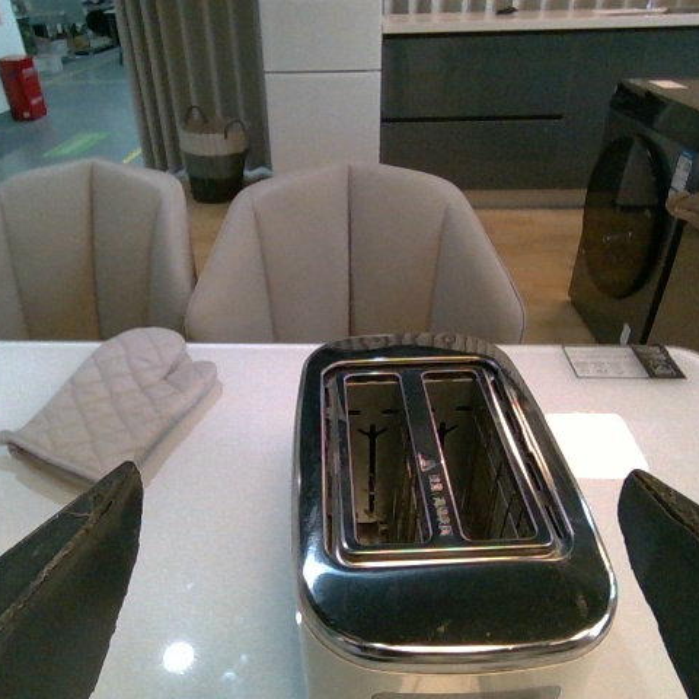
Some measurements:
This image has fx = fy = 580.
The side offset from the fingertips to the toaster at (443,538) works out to 5 cm right.
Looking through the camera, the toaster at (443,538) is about 28 cm away.
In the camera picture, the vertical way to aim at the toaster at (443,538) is down.
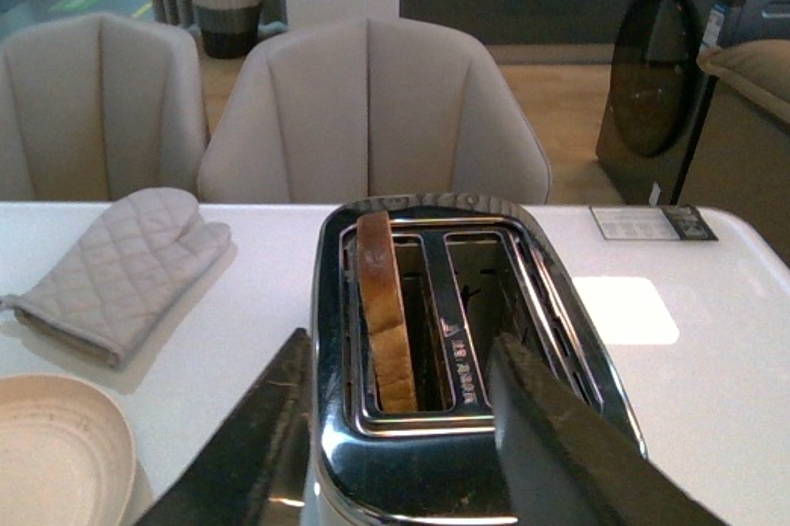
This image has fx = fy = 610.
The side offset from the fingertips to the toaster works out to 4 cm right.
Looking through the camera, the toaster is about 26 cm away.
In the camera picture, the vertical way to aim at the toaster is down.
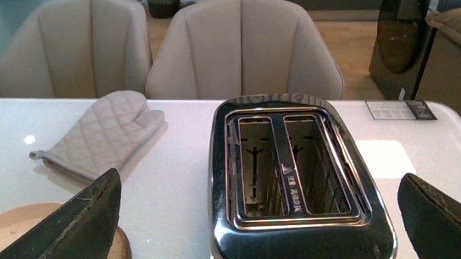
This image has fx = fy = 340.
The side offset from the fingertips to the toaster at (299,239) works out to 4 cm right.
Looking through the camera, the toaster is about 26 cm away.
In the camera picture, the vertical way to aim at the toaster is down.
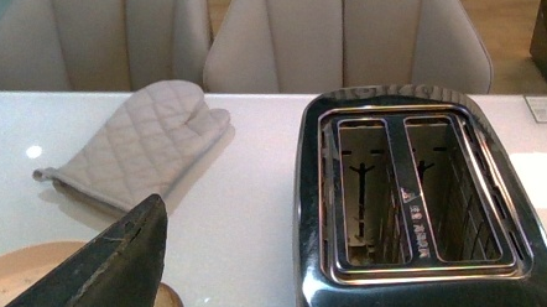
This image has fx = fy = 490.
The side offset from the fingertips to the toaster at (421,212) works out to 5 cm right.
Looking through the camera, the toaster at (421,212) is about 31 cm away.
